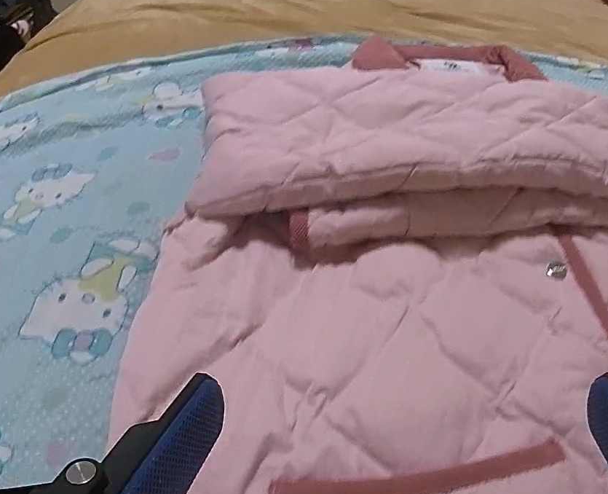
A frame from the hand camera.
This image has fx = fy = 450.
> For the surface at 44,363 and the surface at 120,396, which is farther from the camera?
surface at 44,363
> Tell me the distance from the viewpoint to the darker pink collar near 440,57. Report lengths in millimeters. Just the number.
508
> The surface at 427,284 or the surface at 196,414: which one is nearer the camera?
surface at 196,414
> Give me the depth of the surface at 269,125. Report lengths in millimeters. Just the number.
328
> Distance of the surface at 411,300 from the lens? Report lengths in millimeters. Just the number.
256
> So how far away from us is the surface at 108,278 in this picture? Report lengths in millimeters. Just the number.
315
